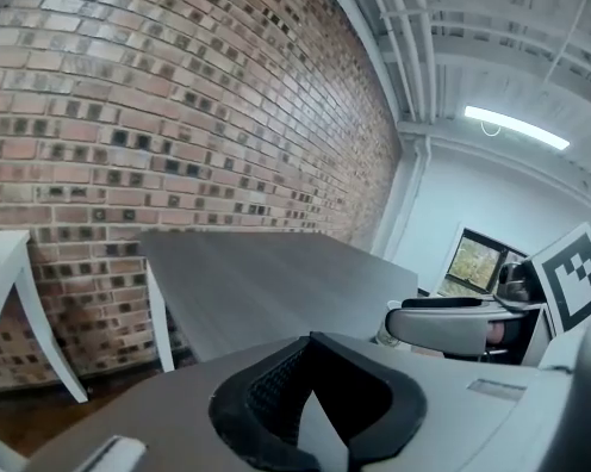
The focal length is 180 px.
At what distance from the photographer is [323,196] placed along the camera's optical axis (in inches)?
51.46

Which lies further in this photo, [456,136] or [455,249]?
[455,249]

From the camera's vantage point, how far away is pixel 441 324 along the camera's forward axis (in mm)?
102

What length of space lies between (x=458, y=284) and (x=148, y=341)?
3806mm

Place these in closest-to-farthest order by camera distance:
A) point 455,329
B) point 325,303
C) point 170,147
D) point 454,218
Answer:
1. point 455,329
2. point 325,303
3. point 170,147
4. point 454,218

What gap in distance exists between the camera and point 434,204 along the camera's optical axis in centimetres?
239.0

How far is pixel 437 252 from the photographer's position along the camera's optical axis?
94.27 inches

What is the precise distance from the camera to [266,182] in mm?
875

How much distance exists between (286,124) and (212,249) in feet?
2.276

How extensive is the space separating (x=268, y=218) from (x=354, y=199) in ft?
3.718

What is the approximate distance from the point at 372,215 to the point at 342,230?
2.956 feet

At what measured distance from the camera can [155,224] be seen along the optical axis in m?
0.555

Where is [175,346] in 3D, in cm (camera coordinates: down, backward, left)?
(56.0, -74.2, 61.7)

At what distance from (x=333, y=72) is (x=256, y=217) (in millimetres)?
1035

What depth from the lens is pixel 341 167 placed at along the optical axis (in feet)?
4.469

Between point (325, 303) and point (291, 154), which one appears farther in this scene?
point (291, 154)

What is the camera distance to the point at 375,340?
0.338 m

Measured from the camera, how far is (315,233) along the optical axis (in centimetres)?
138.8

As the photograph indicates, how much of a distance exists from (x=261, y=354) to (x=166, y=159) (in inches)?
26.54

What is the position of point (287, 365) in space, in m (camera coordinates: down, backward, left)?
(0.065, -0.079, 0.004)

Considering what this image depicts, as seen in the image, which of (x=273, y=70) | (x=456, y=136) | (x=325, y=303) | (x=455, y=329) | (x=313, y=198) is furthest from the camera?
(x=456, y=136)

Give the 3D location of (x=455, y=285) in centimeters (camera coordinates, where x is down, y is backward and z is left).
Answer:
(83.2, -233.6, -268.0)

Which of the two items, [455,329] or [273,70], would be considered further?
[273,70]
